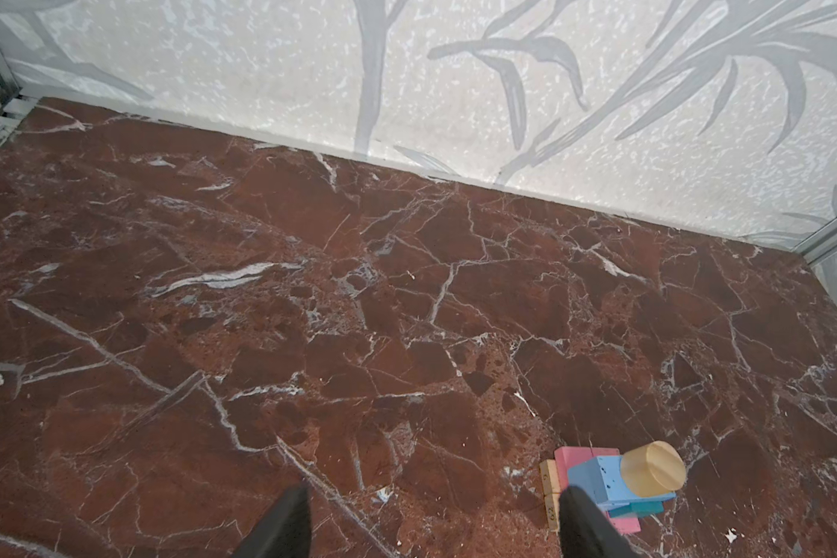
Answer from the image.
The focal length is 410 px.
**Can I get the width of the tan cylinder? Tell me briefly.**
Around 41mm across.

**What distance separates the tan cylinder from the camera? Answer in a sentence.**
That's 275mm.

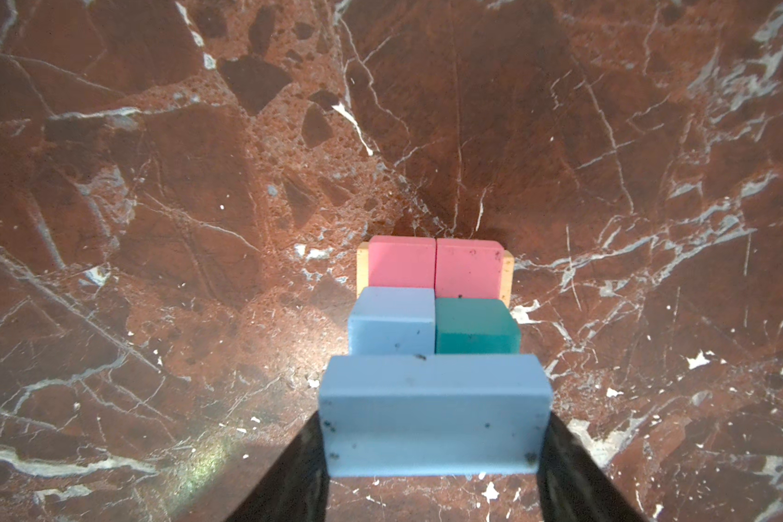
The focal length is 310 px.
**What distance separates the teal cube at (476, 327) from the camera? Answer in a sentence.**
That's 112mm.

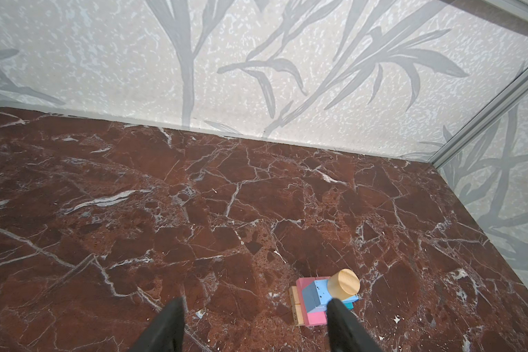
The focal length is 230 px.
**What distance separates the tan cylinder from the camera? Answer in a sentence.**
That's 291mm.

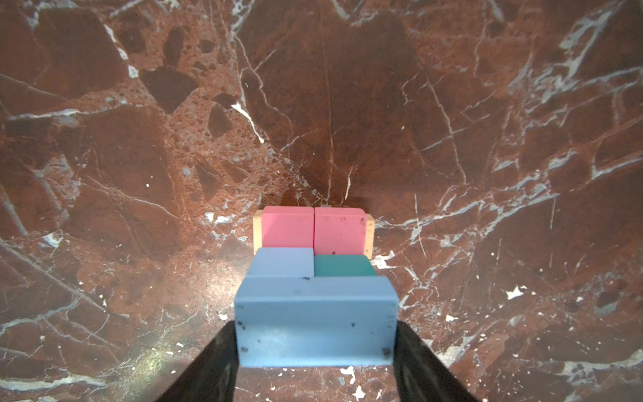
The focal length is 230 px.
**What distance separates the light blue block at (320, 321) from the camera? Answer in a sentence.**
That's 84mm.

